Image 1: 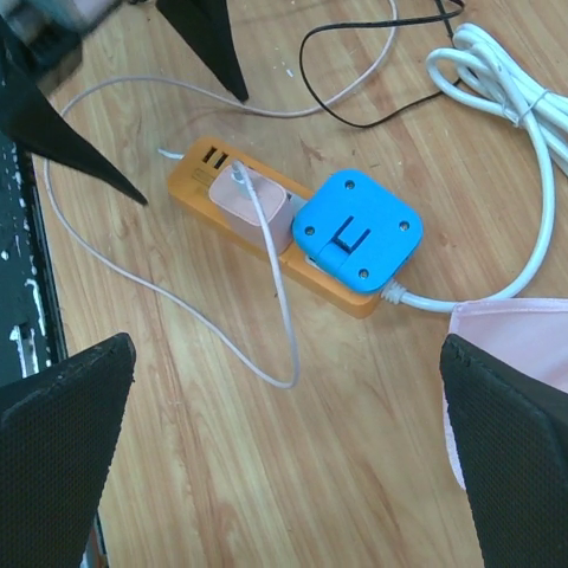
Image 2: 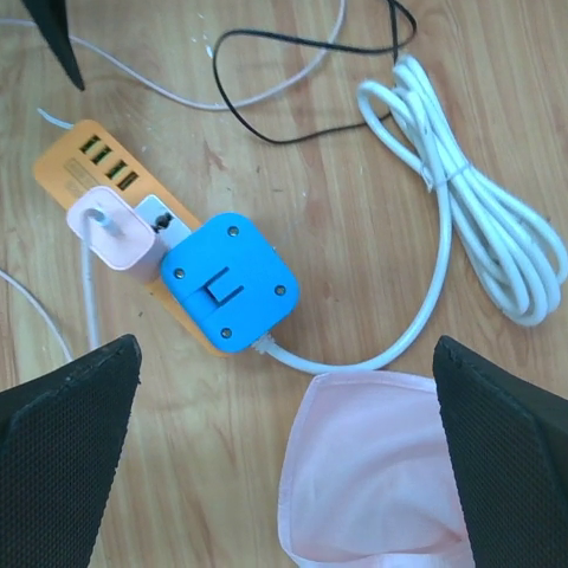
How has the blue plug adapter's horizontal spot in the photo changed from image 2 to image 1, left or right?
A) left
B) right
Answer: B
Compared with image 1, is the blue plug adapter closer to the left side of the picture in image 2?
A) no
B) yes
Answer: B
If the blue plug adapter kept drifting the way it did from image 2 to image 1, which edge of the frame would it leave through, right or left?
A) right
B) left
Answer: A
